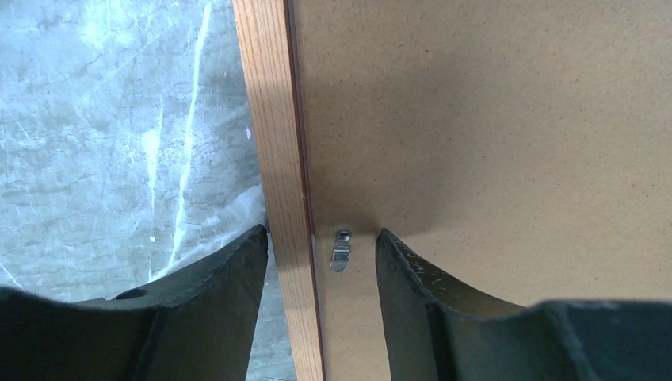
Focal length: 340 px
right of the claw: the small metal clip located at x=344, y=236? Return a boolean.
True
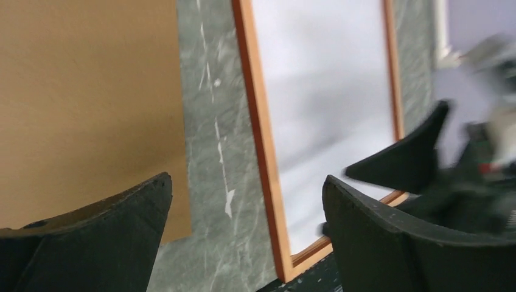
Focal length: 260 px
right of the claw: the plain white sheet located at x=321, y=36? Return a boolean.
True
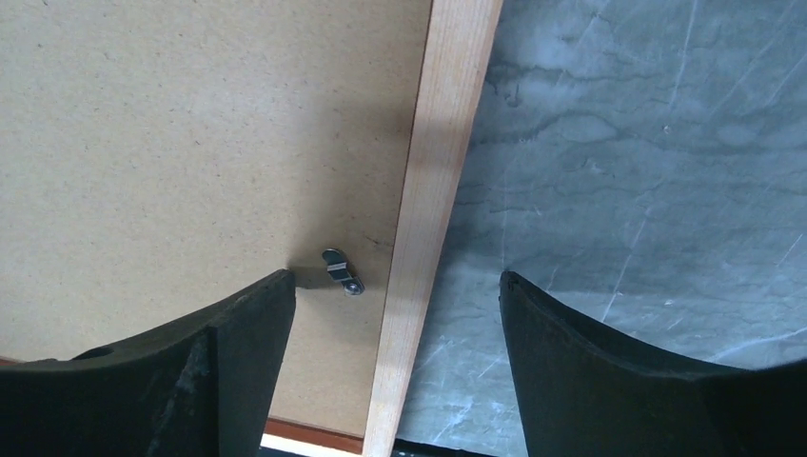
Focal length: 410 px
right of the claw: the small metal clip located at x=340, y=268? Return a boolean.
False
